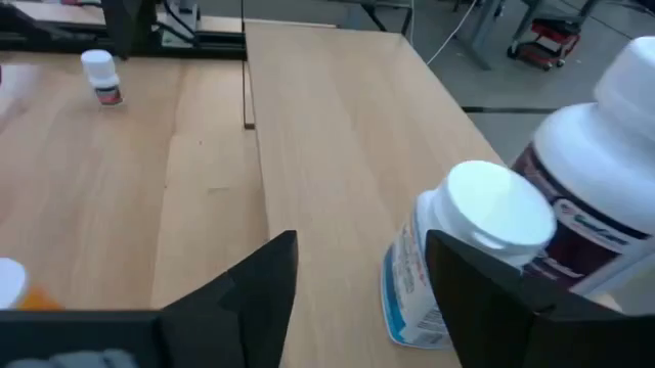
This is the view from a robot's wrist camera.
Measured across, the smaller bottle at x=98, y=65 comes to 3.3 cm.
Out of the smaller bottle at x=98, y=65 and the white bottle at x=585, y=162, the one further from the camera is the smaller bottle.
